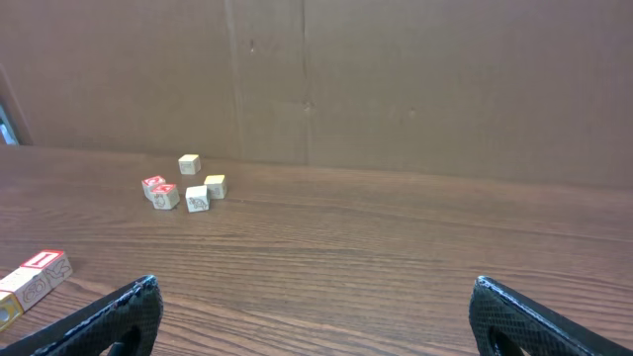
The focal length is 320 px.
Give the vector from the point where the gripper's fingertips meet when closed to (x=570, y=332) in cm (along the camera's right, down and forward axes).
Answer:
(5.0, -0.5, -3.3)

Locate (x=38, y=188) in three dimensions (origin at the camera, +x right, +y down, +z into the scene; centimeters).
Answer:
(-50.9, 2.1, 58.7)

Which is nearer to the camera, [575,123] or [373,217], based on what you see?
[373,217]

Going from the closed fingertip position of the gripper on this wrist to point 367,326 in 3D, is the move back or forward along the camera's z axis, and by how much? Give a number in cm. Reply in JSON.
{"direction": "forward", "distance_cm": 20.8}

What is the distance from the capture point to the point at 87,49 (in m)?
0.684

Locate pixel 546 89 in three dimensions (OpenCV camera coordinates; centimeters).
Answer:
(36.5, -13.7, 49.8)

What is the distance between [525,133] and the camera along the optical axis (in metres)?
0.533

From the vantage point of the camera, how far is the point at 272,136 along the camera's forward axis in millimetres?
652

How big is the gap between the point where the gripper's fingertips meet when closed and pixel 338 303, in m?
0.254

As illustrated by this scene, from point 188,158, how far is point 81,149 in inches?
14.34

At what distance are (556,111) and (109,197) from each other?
756 millimetres

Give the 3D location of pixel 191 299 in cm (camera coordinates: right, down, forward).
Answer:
(-12.9, 13.0, 33.8)

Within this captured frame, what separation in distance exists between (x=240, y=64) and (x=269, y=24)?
0.093 metres

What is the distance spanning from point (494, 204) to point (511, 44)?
246mm

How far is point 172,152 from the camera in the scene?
0.738 metres

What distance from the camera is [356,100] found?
579 mm

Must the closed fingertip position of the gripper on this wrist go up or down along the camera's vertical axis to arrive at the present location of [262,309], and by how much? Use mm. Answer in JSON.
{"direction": "down", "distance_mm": 99}

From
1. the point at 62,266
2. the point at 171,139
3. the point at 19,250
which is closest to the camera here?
the point at 62,266

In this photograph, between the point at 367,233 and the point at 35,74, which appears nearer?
the point at 367,233

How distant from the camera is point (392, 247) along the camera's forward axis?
40.9 centimetres

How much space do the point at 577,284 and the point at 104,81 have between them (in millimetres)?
897

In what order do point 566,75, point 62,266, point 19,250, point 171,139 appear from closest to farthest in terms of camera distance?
point 62,266
point 19,250
point 566,75
point 171,139

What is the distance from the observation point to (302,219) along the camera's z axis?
475 millimetres

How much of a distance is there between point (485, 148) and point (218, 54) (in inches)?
20.38

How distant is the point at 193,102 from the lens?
66.5 centimetres

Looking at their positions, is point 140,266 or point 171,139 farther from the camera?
point 171,139

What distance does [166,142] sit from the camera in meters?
0.732
